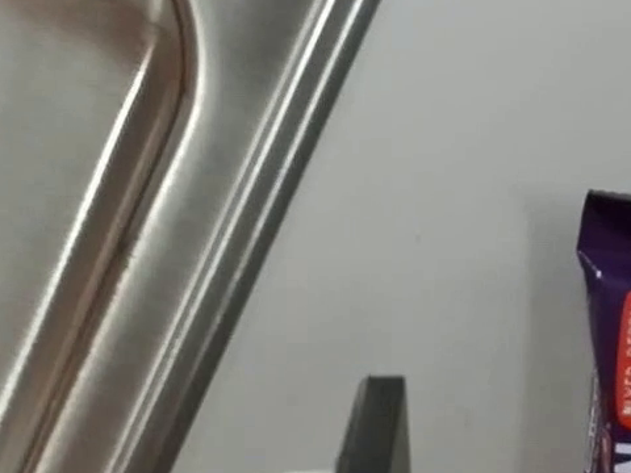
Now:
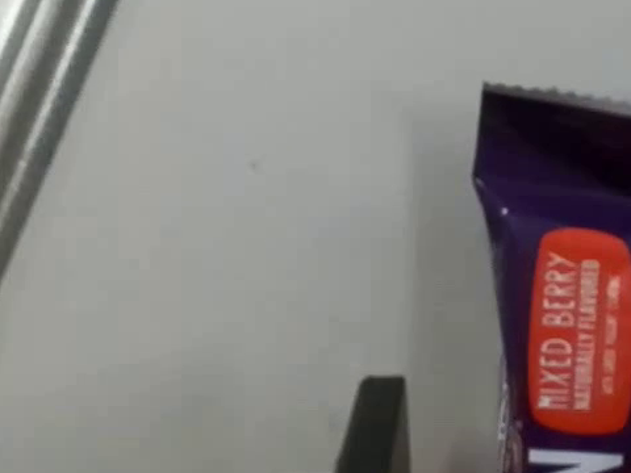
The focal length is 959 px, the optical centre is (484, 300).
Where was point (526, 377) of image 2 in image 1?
[614, 393]
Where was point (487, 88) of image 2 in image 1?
[591, 193]
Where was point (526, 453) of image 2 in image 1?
[613, 446]
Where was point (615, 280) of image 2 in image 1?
out of view
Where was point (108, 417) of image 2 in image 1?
[309, 417]
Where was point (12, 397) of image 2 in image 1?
[243, 403]
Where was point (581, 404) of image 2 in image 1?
out of view
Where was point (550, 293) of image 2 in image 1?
out of view
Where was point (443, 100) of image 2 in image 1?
[552, 191]
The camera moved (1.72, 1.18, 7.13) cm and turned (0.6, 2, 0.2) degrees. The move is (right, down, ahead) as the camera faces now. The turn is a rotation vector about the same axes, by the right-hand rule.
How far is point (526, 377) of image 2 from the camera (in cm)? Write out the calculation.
In image 1: (614, 393)
Lens distortion: small
With the camera's turn undone = (614, 393) rotated by (-0.6, -2, -0.2) degrees = (581, 402)
Shift in x = 581 - 526 = 55 px
Pixels from centre = 581 - 484 = 97 px
Depth = (focal length · move right - pixels from centre · move ahead) / shift = (959 · 1.72 - 97 · 7.13) / 55 = (1649.48 - 691.61) / 55 = 957.87 / 55 = 17.4 cm
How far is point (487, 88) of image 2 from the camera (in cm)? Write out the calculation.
In image 1: (591, 193)
Lens distortion: small
With the camera's turn undone = (591, 193) rotated by (-0.6, -2, -0.2) degrees = (557, 203)
Shift in y = 203 - 88 = 115 px
Pixels from centre = 203 - 300 = -97 px
Depth = (focal length · move down - pixels from centre · move ahead) / shift = (959 · 1.18 - (-97) · 7.13) / 115 = (1131.62 - (-691.61)) / 115 = 1823.23 / 115 = 15.9 cm
